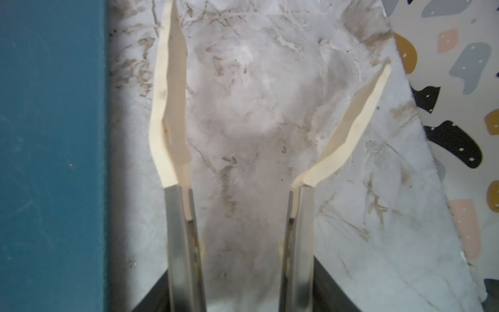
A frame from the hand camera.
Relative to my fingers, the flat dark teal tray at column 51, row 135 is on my left.
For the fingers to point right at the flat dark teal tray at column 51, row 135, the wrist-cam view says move up.
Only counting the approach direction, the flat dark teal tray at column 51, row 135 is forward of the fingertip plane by 1.4 inches.
